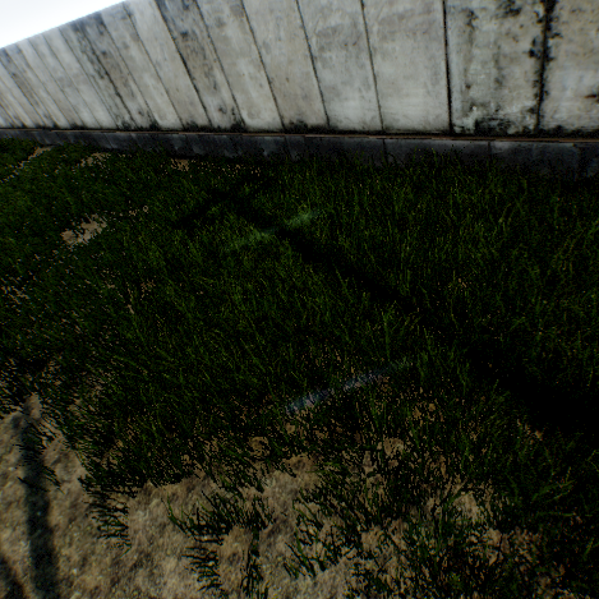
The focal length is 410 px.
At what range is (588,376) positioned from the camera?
11.9ft

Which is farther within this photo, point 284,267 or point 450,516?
point 284,267

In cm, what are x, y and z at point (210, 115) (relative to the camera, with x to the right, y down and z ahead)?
(-215, -444, 985)

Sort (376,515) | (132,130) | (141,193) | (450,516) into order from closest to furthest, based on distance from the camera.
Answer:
(450,516)
(376,515)
(141,193)
(132,130)

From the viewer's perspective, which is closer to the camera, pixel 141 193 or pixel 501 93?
pixel 501 93

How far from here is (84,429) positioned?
522 centimetres

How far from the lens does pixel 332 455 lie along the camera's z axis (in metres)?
4.07

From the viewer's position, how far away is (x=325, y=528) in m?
3.72

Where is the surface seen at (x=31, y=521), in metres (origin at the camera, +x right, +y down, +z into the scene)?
(-3.05, 2.53, 4.72)

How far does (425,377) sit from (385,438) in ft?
2.51

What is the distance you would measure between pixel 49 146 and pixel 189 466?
19521 mm

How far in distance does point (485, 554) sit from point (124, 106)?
1344 cm

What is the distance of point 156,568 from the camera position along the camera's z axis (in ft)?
12.9

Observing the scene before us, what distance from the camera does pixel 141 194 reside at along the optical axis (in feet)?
34.5

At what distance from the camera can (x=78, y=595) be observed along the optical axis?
3.97 m

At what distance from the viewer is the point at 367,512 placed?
3523 millimetres

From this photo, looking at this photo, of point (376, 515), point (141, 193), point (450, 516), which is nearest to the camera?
point (450, 516)

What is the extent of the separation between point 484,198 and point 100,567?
657 cm

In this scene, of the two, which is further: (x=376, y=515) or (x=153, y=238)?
(x=153, y=238)

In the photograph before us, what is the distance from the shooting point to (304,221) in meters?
6.91

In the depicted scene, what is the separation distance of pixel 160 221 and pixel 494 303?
6769 millimetres

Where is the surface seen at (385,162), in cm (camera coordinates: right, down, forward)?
(152, -243, 720)

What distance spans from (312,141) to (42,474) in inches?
282
